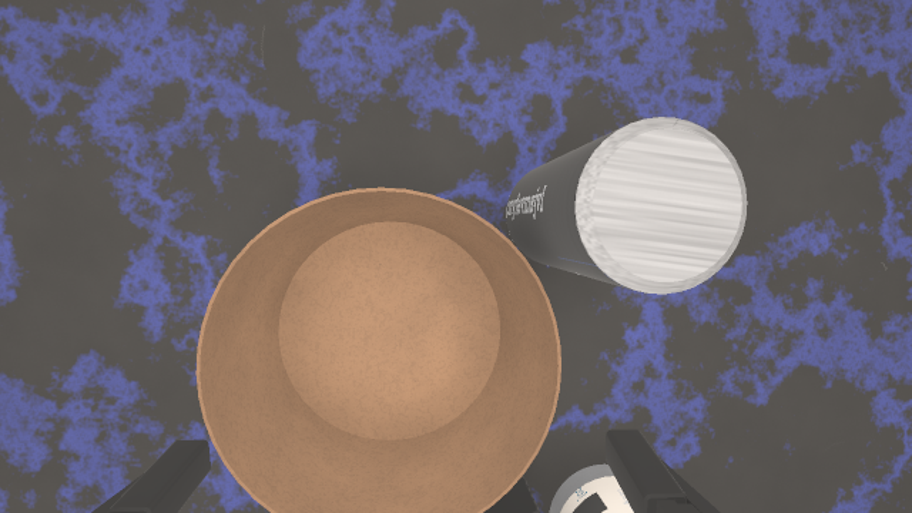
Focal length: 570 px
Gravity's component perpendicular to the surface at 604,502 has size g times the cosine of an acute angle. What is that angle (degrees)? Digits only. 90
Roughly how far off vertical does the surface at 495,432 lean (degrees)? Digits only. 9
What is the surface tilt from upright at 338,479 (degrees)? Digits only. 8
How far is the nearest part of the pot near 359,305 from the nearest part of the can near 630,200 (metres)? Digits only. 0.010
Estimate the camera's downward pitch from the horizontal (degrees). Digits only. 85
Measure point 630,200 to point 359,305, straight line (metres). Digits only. 0.167
